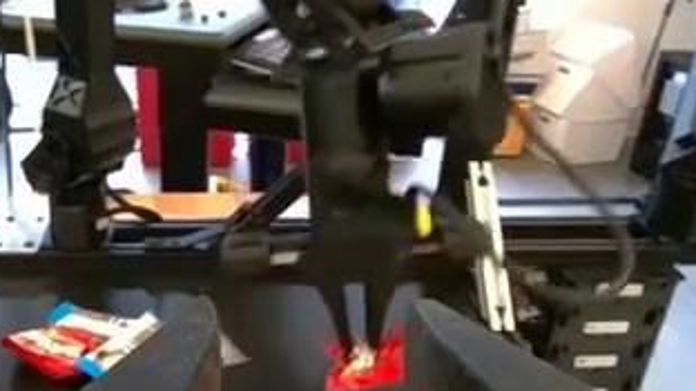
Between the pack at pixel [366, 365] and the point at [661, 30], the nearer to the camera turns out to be the pack at pixel [366, 365].
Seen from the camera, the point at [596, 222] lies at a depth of 31.4 inches.
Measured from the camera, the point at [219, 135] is 41.5 inches away.
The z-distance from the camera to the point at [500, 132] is 18.6 inches.
